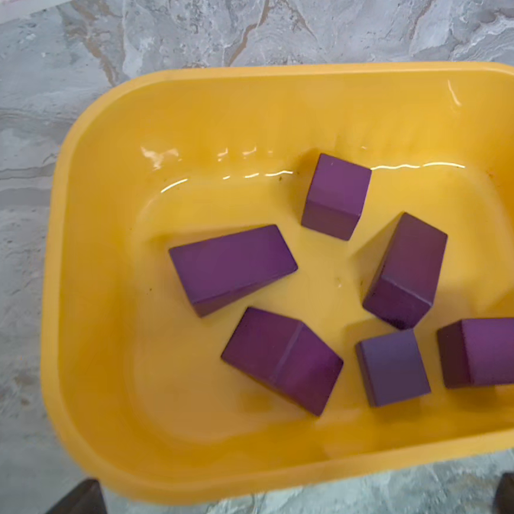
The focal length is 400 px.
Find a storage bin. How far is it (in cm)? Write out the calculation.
Pixel: (82, 288)
Edge pixels: (303, 65), (375, 472)
Apparent size = √((375 − 303)² + (472 − 65)²) = 413 px
Real size ≈ 16.3 cm
Distance = focal length × real size / apparent size = 400 × 16.3 / 413 = 15.8 cm
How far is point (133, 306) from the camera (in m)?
0.201
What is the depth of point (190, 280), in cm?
18.8
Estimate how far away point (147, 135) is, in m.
0.192
